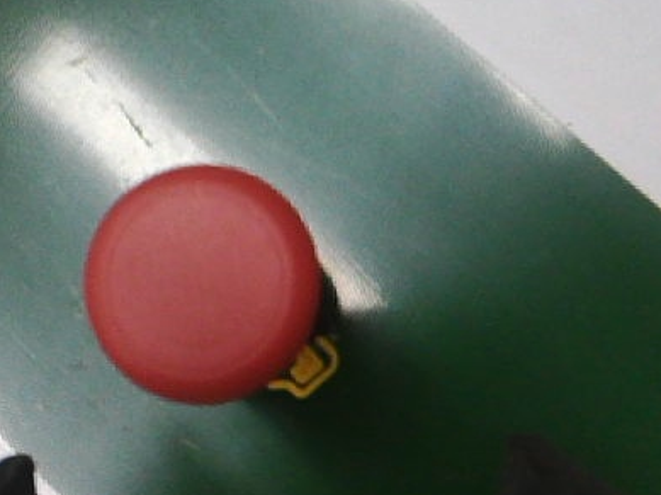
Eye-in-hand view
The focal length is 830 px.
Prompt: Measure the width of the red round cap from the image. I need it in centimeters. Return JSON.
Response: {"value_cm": 3.4}

